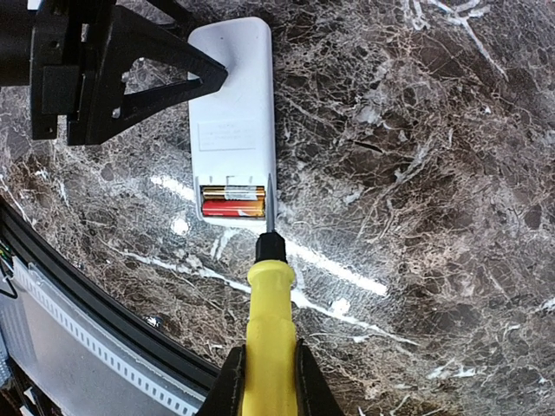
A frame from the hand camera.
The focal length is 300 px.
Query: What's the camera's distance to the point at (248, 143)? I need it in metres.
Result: 0.172 m
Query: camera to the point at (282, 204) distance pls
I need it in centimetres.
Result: 19.3 cm
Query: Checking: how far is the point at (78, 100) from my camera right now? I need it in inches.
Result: 4.0 in
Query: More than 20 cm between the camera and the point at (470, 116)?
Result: no
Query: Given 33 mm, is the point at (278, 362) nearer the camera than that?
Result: no
